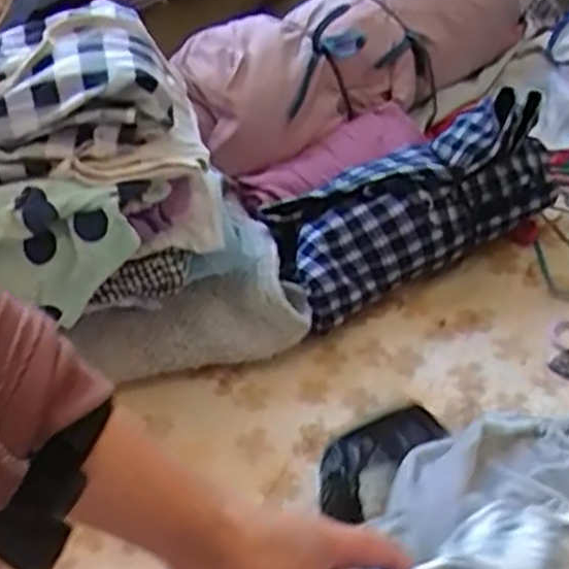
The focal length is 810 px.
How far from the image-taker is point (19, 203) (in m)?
0.60

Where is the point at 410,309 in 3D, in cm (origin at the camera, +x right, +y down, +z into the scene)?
(11.4, 2.3, 74.2)

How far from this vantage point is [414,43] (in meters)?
0.87

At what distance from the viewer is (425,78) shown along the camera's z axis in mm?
872

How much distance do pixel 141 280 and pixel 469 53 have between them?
493 millimetres

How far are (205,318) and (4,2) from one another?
1.261 feet

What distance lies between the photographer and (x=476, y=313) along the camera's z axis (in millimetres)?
726

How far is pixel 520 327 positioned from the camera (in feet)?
2.31

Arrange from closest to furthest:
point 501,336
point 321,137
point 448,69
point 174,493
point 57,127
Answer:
point 174,493 → point 57,127 → point 501,336 → point 321,137 → point 448,69

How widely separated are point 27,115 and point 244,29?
12.73 inches

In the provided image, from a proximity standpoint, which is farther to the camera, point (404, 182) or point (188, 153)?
point (404, 182)

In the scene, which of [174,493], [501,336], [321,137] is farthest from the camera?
[321,137]

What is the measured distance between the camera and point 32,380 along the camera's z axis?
35.5cm

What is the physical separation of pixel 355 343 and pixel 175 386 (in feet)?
0.54

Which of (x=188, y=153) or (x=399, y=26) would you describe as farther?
(x=399, y=26)

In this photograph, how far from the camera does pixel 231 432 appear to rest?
0.66 metres

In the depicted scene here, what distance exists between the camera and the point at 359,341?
0.72m

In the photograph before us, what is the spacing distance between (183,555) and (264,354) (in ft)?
1.02

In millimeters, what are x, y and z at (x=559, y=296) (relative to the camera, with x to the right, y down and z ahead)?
(246, 11, 740)

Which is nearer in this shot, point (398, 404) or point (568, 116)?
point (398, 404)

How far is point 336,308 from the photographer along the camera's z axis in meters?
0.70

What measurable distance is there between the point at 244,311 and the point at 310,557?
0.999ft

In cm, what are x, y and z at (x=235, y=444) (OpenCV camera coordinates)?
(-3.9, 12.8, 64.2)
